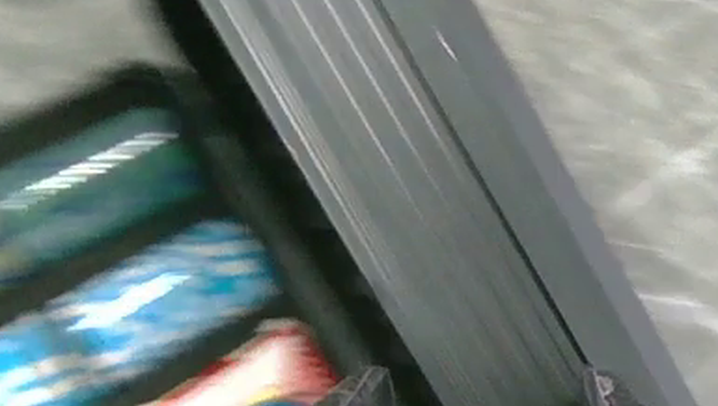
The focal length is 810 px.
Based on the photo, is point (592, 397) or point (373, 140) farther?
point (373, 140)

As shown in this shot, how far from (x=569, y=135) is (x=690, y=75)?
0.337ft

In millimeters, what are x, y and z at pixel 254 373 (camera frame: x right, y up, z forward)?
(-40, -68, 330)

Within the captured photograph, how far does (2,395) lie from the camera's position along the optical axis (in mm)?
310

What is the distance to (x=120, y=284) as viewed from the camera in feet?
1.073

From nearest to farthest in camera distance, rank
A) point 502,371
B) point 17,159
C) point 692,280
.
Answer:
point 502,371 → point 17,159 → point 692,280

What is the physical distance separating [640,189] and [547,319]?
0.337 m

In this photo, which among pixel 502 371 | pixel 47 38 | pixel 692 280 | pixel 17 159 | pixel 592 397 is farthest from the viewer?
pixel 692 280

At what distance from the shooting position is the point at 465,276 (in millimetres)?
154

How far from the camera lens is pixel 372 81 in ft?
0.512

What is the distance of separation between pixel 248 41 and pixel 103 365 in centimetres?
20.0

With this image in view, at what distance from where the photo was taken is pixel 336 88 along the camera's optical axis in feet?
0.512

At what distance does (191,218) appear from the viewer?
0.341 meters

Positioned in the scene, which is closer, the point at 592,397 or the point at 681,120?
the point at 592,397

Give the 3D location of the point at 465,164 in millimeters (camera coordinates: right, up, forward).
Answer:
(21, 7, 156)

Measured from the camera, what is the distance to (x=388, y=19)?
15.6cm

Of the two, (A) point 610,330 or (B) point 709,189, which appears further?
(B) point 709,189

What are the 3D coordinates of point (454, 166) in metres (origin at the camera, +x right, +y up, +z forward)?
(0.019, 0.007, 0.156)

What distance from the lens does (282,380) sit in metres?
0.331

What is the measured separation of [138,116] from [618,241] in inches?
10.34

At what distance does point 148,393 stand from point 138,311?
0.104 feet

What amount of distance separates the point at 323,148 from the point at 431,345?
0.042 m

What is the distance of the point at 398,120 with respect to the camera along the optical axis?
15.6 centimetres
